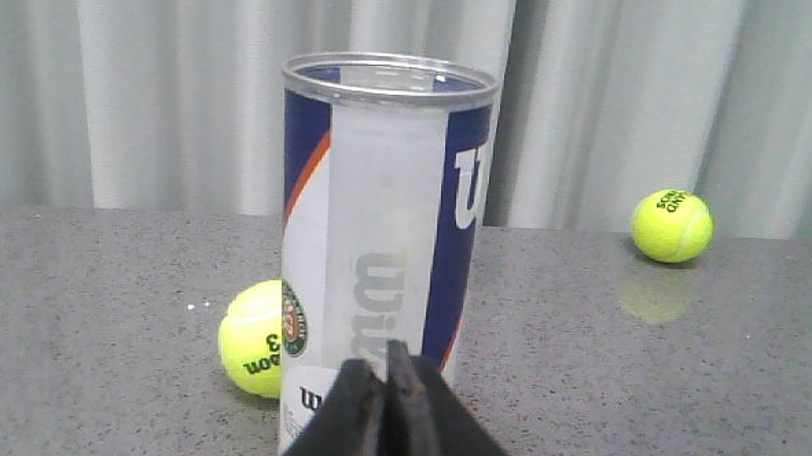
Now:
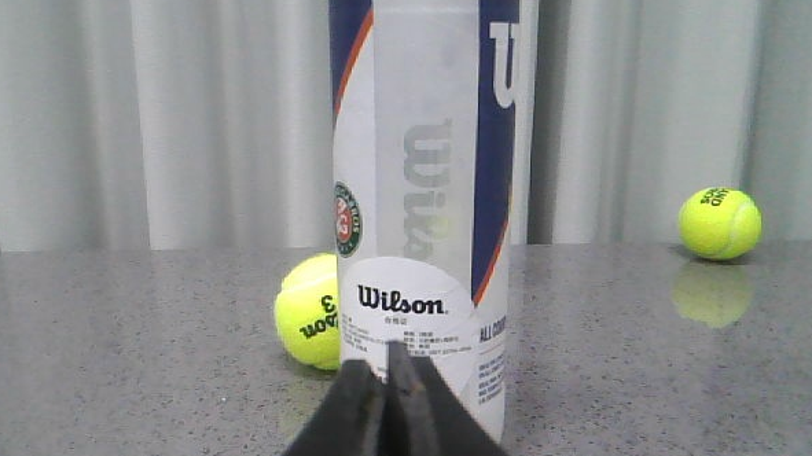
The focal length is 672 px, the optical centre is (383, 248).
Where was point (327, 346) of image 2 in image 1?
[270, 384]
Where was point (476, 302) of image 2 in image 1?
hidden
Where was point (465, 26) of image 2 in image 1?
[428, 160]
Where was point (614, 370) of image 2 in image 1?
[551, 408]
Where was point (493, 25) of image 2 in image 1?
[459, 155]
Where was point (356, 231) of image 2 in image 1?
[301, 337]
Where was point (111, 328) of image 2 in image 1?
[49, 323]
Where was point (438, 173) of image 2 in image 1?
[390, 299]
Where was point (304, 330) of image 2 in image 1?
[247, 366]
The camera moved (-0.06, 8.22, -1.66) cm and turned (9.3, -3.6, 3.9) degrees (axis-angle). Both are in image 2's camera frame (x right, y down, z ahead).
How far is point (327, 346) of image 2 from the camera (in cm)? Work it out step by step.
Same point in image 1: (270, 384)
Lens distortion: small
With the camera's turn undone = (270, 384) rotated by (-9.3, 3.6, -3.9) degrees = (322, 507)
Disparity in y = 507 - 346 = 161 px
Pixels from centre = 507 - 248 = 259 px
Depth = (focal length * move down - pixels from centre * move ahead) / disparity = (672 * 8.22 - 259 * (-1.66)) / 161 = (5523.84 - (-429.94)) / 161 = 5953.78 / 161 = 37.0 cm
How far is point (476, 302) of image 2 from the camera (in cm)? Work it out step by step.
Same point in image 1: hidden, so can't triangulate
Depth: about 26.4 cm
